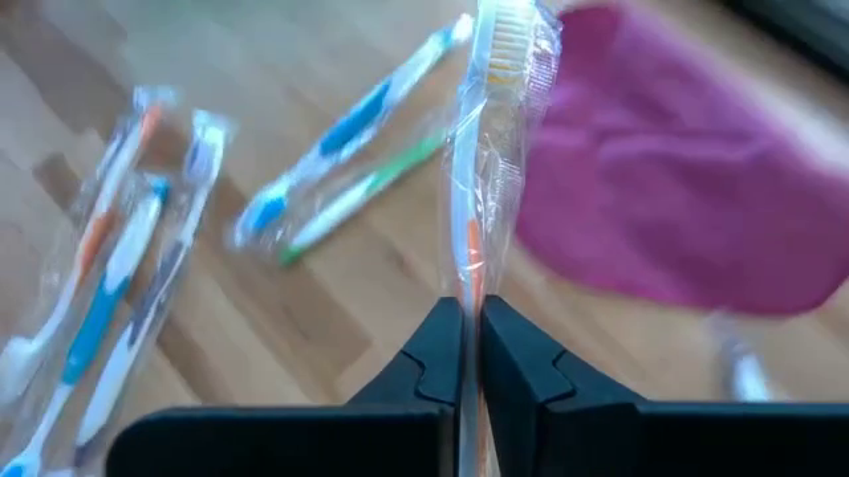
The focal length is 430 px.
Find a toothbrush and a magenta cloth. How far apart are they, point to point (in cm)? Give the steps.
Toothbrush: at (358, 126), depth ~ 27.1 cm
Magenta cloth: at (682, 212), depth ~ 24.3 cm
Offset in the image plane ~ 19.7 cm
Depth offset = 27.1 - 24.3 = 2.8 cm
Straight-line distance = sqrt(offset in the image plane**2 + depth offset**2) = sqrt(19.7**2 + 2.8**2) = 19.9 cm
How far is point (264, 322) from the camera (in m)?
0.236
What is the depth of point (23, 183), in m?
0.264
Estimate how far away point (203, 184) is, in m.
0.261
